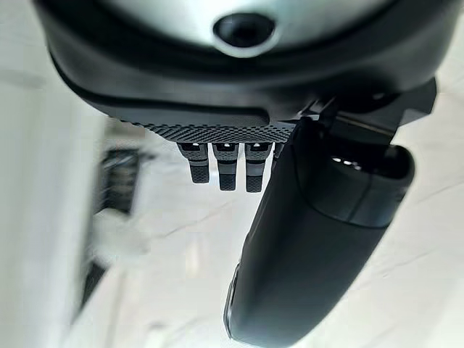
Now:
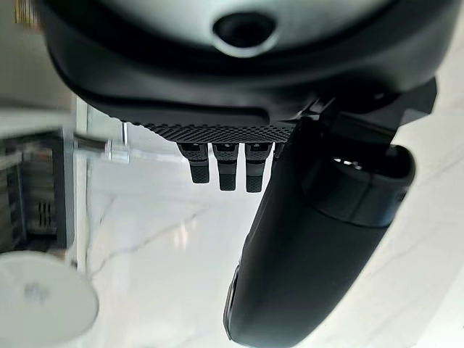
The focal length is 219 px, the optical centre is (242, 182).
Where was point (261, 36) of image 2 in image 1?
on the gripper
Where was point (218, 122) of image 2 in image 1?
on the gripper
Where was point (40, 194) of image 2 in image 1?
[131, 171]
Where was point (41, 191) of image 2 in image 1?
[132, 168]
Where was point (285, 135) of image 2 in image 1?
on the gripper
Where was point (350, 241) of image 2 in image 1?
on the gripper
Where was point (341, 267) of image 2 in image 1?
on the gripper
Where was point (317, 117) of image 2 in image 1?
on the gripper
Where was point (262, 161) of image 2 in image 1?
on the gripper
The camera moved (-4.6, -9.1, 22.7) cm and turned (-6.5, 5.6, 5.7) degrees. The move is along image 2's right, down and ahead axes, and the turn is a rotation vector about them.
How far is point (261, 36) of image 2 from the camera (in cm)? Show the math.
In image 1: it moves with the camera, so can't triangulate
Estimated depth ≈ 4.8 cm
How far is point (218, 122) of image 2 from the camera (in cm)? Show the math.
In image 1: it moves with the camera, so can't triangulate
Estimated depth ≈ 7.1 cm
